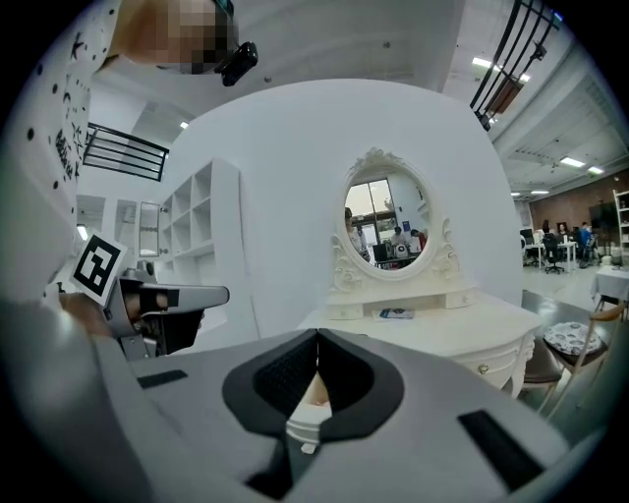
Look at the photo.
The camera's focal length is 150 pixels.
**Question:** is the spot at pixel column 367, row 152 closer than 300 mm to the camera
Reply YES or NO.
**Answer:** NO

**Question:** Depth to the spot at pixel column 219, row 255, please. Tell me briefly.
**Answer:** Estimated at 853 mm.

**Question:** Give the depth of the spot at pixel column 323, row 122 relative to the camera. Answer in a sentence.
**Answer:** Its depth is about 818 mm.

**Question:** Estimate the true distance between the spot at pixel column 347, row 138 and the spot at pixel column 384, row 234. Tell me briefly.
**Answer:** Roughly 640 mm in a straight line.

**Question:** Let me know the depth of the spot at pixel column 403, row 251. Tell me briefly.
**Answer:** Around 706 mm.

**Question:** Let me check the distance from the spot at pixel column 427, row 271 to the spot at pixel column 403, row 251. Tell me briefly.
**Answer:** Best guess: 155 mm.

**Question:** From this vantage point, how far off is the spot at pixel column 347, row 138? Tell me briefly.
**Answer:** 773 mm.

